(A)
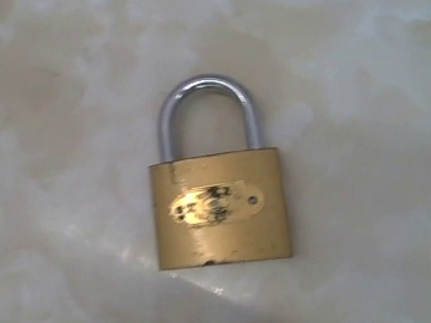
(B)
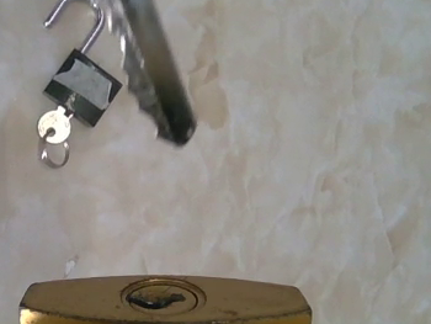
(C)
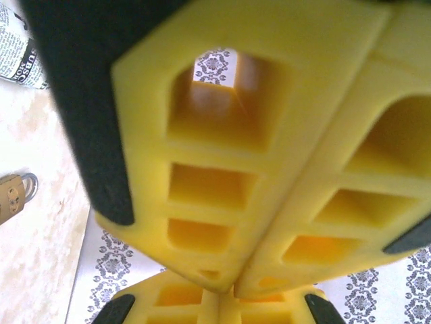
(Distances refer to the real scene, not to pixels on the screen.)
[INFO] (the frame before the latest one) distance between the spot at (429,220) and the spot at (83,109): 29.4 cm.
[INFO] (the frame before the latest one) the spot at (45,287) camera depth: 8.2 cm.
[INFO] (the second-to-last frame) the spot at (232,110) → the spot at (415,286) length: 22.1 cm.
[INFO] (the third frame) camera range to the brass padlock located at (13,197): 30.1 cm.
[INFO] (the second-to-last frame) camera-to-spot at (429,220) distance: 40.5 cm.
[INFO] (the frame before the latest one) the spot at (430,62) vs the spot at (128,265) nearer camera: The spot at (128,265).
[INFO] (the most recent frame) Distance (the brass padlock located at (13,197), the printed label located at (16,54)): 15.8 cm.
